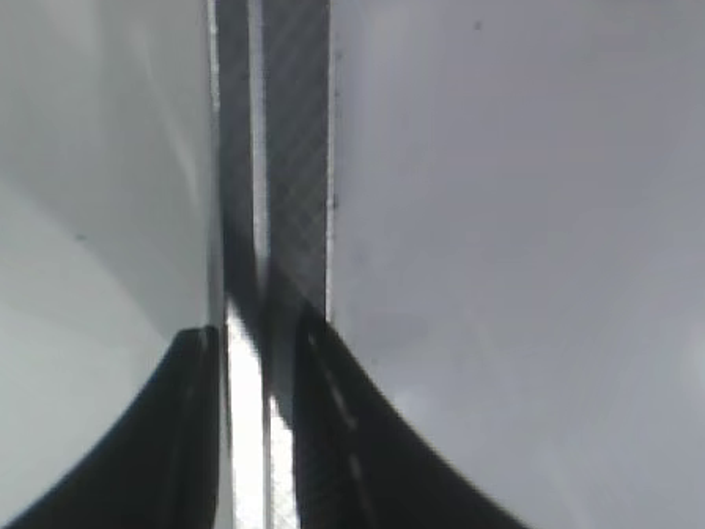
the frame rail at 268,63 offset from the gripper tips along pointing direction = 10 mm
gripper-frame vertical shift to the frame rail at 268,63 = 52 mm up
